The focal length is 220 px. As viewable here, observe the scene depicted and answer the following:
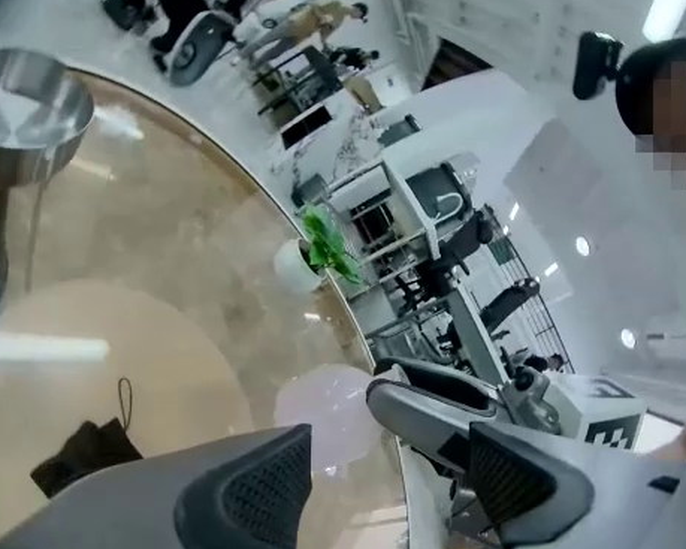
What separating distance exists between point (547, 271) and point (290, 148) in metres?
6.827

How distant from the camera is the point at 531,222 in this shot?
520.9 cm

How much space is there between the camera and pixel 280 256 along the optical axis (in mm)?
255

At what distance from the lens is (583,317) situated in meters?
4.031

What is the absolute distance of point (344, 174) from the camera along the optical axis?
1962 mm

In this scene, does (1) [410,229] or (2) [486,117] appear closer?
(1) [410,229]

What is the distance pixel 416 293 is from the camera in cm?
197.2

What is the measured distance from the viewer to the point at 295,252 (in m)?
0.246

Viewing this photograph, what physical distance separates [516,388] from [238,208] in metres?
0.394

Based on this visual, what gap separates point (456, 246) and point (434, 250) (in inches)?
22.56

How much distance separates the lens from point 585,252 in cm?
413.1

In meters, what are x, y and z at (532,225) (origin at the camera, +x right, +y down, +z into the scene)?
(5.358, -1.682, 5.177)

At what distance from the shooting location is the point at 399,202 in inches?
57.11

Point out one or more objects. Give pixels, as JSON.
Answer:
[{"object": "bottle", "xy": [314, 406]}]

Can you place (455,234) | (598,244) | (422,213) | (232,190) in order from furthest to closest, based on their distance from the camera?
1. (598,244)
2. (455,234)
3. (422,213)
4. (232,190)

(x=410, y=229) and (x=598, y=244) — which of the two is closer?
(x=410, y=229)

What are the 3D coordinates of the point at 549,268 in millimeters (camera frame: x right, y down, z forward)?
(5688, -404, 4771)

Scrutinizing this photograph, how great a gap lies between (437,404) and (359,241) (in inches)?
72.61
